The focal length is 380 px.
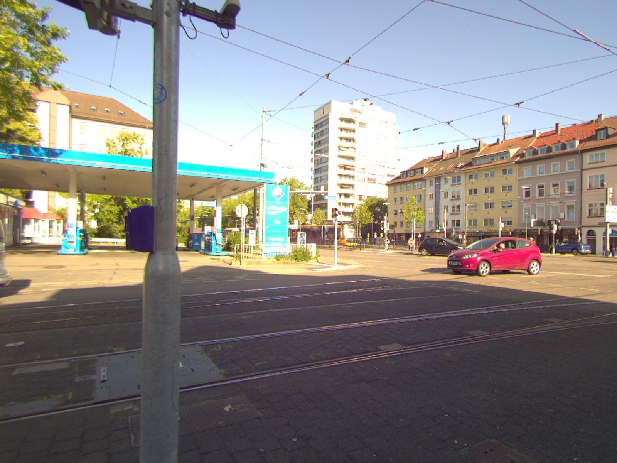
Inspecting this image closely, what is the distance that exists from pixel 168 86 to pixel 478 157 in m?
75.4

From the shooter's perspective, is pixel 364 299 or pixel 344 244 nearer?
pixel 364 299

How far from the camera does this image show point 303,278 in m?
12.1

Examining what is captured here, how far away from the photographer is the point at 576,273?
13991 millimetres

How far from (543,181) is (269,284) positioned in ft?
200

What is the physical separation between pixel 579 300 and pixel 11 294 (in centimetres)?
1258

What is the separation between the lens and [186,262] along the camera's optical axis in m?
17.6

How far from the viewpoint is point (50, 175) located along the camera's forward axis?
1002 inches

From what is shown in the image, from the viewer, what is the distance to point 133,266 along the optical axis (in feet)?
51.4

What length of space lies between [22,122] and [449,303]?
54.7 m

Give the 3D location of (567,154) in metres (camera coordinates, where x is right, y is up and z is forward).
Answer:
(38.47, 11.08, 54.68)

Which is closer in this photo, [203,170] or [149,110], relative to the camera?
[149,110]

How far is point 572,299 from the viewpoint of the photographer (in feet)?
27.6

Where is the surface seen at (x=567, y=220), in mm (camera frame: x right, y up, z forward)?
(38407, 1589, 54277)

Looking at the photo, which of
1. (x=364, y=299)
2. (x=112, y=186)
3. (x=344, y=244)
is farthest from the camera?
(x=344, y=244)

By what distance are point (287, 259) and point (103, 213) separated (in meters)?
39.9

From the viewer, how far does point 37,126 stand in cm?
4951

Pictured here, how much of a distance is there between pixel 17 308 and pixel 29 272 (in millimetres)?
1905

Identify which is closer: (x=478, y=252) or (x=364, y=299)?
(x=364, y=299)

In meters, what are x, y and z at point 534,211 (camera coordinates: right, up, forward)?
(36.07, 3.02, 58.90)

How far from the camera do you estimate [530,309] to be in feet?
23.0

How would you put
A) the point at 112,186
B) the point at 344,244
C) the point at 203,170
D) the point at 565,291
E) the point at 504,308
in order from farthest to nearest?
the point at 344,244, the point at 112,186, the point at 203,170, the point at 565,291, the point at 504,308

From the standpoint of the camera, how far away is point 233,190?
1212 inches
